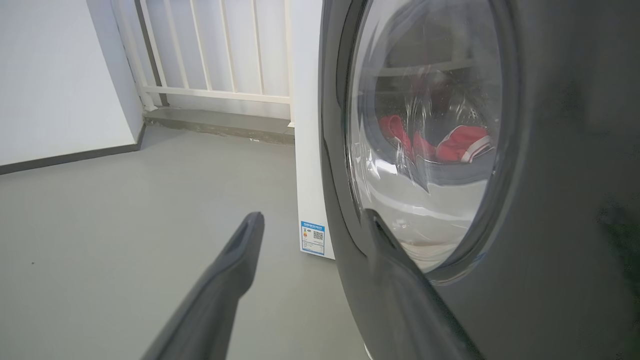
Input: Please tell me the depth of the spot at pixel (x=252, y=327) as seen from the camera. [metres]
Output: Roughly 0.490 m from the viewpoint.
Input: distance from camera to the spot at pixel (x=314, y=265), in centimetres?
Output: 63.1 cm.
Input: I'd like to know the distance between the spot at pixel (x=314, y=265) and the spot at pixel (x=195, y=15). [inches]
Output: They're about 50.0 in apart.
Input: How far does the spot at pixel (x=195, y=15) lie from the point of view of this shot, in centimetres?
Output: 114.1 cm from the camera.
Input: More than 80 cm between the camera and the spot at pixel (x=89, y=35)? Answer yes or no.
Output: yes
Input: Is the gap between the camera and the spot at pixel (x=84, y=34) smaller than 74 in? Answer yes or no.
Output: yes
